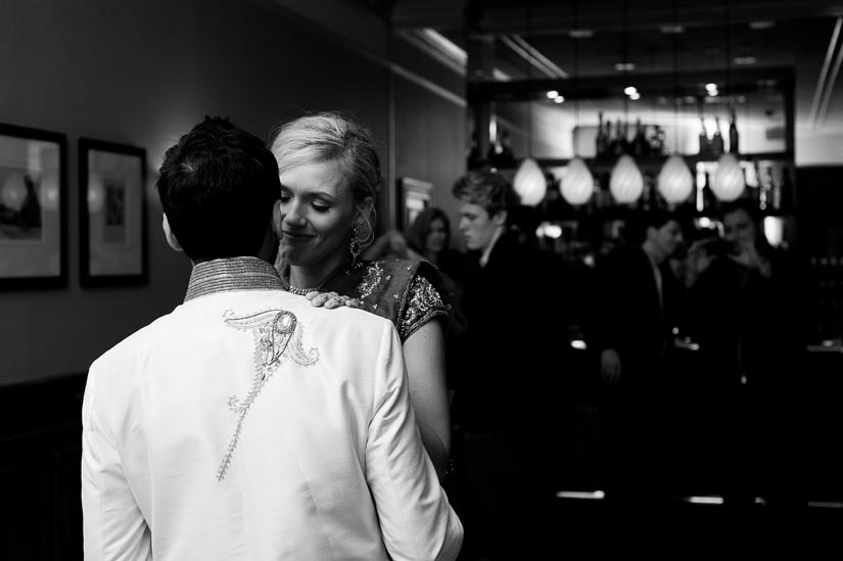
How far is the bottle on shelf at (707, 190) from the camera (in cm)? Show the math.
Edges: (706, 171), (705, 211)
Actual span ≈ 32.9 cm
Span in the image = sqrt((706 - 705)^2 + (211 - 171)^2) = 40 px
Focal length ≈ 980 px
Distance from the camera = focal length * actual span / span in the image = 980 * 32.9 / 40 = 806.0 cm
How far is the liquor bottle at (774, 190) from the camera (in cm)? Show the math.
Edges: (775, 165), (775, 209)
Actual span ≈ 36.7 cm
Span in the image = 209 - 165 = 44 px
Distance from the camera = focal length * actual span / span in the image = 980 * 36.7 / 44 = 817.4 cm
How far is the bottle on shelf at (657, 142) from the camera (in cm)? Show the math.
Edges: (657, 124), (657, 156)
Actual span ≈ 27.8 cm
Span in the image = 156 - 124 = 32 px
Distance from the camera = focal length * actual span / span in the image = 980 * 27.8 / 32 = 851.4 cm
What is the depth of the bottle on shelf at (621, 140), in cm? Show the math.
Edges: (622, 121), (620, 156)
Actual span ≈ 29.4 cm
Span in the image = sqrt((622 - 620)^2 + (156 - 121)^2) = 35 px
Distance from the camera = focal length * actual span / span in the image = 980 * 29.4 / 35 = 823.2 cm
